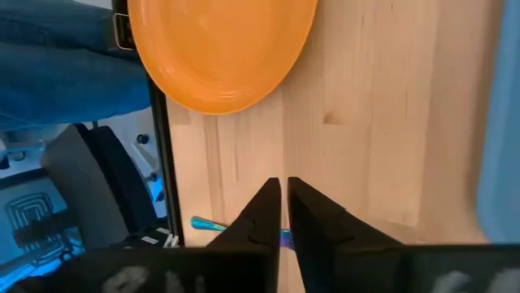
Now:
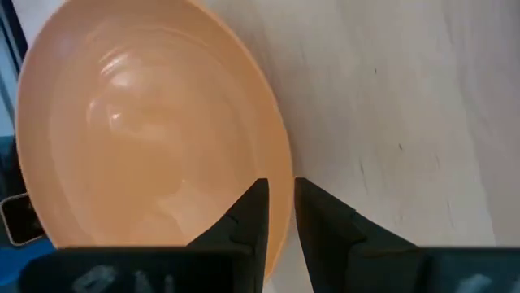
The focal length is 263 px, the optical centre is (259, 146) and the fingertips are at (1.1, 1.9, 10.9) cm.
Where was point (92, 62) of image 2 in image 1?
out of view
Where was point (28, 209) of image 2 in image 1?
[128, 27]
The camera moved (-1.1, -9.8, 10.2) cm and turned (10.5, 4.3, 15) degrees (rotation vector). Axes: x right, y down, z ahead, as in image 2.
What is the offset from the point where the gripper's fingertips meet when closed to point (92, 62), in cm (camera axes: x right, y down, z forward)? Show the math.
In image 1: out of view, so can't triangulate
Depth by eye ≈ 20.9 cm
Right of the camera ≈ -13.5 cm
Down from the camera ≈ -6.7 cm
From the fingertips = (right, down, depth) − fingertips = (-13.5, -6.7, 20.9) − (1.1, 1.9, 10.9) = (-14.6, -8.6, 10.0) cm
Is that point where the fingertips would close? no
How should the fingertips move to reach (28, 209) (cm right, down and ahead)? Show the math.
In image 1: (128, 27)
Lens distortion: small
With the camera's turn undone = (128, 27) rotated by (-10.5, -4.3, -15) degrees = (90, 116)
Parallax in y = 116 − 209 = -93 px
Pixels from centre = 116 − 146 = -30 px
Depth = (focal length × move down − pixels from centre × move ahead) ÷ parallax = (263 × (-9.8) − (-30) × 10.2) ÷ (-93) = (-2577.4 − (-306)) ÷ (-93) = -2271.4 ÷ (-93) = 24.4 cm
Right of the camera ≈ -21.7 cm
Down from the camera ≈ 6.0 cm
From the fingertips = (right, down, depth) − fingertips = (-21.7, 6.0, 24.4) − (1.1, 1.9, 10.9) = (-22.8, 4.1, 13.5) cm
Is that point where the fingertips would close? no
